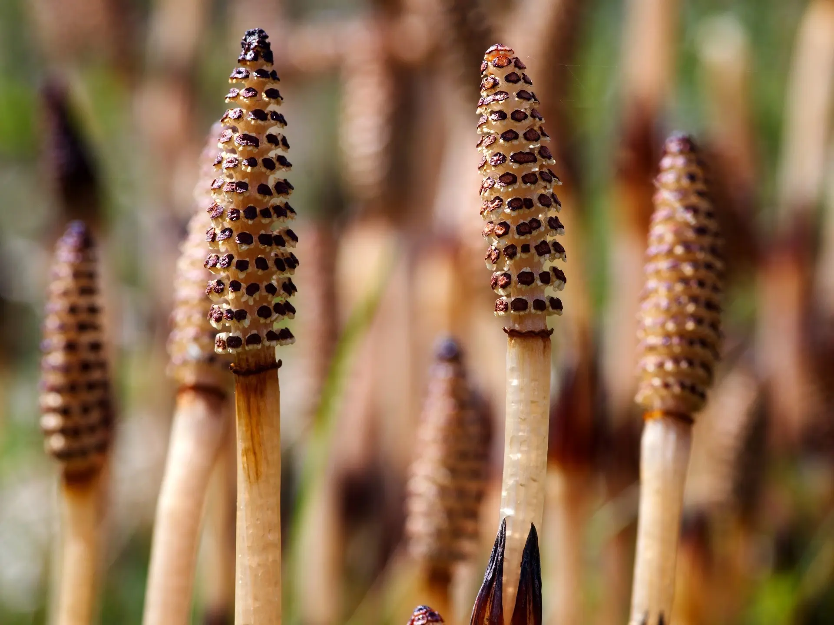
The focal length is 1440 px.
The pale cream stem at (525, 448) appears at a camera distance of 0.15 m.
